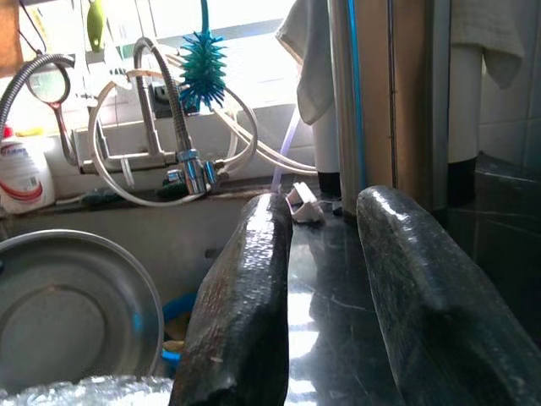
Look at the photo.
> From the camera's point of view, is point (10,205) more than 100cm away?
no
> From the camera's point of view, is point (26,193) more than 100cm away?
no
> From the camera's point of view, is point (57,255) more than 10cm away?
yes
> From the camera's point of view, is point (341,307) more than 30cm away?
no
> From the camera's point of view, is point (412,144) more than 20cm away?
yes
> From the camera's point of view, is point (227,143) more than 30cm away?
yes
